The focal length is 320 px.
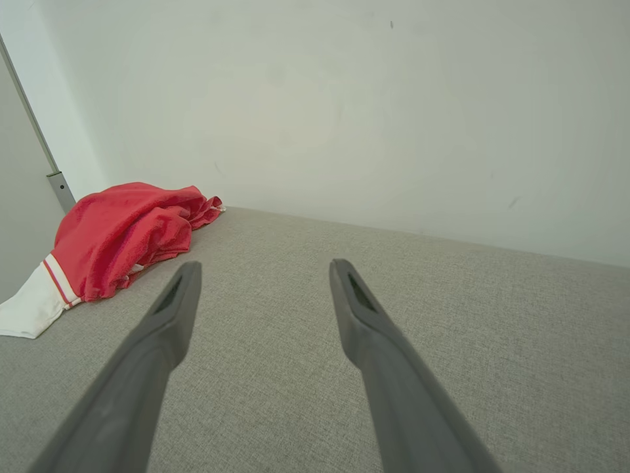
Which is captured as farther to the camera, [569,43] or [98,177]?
[98,177]

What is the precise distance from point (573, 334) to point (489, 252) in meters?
0.12

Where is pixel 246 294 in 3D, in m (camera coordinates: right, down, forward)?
(-0.068, 0.057, 0.310)

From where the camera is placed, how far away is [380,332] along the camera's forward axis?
3.23 inches

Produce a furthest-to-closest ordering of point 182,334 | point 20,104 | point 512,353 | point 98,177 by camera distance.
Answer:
point 98,177, point 20,104, point 512,353, point 182,334

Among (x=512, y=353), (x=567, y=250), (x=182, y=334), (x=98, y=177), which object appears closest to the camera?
(x=182, y=334)

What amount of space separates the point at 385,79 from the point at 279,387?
46.3 cm

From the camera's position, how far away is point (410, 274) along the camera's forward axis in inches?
12.62

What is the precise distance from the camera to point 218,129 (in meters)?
0.70

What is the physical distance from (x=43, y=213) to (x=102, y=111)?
0.36 m

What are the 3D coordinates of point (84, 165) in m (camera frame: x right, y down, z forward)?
(-0.807, -0.252, 1.055)

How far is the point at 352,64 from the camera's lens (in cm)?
52.1

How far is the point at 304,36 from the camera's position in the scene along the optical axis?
0.54 meters

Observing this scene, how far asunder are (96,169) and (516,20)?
1.16 meters

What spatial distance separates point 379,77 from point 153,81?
0.54 metres

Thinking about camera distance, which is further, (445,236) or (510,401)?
(445,236)

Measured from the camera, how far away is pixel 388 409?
2.64 inches

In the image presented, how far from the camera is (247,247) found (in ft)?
1.32

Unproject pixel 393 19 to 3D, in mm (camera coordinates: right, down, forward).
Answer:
(106, -297, 474)

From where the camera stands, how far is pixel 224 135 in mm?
699

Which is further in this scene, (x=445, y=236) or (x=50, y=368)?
(x=445, y=236)

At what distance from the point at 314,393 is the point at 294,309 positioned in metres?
0.09

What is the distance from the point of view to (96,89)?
2.803 ft
